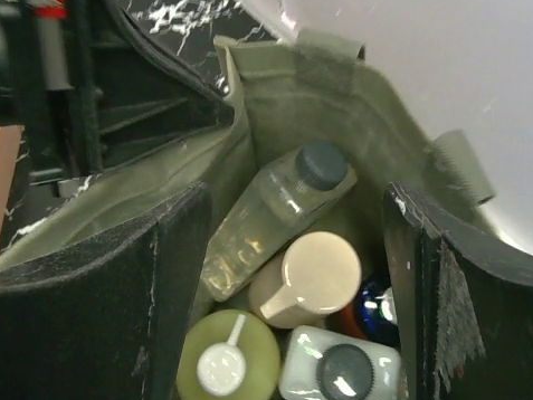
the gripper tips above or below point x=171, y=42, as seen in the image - below
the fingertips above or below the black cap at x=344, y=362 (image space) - above
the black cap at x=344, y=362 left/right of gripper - right
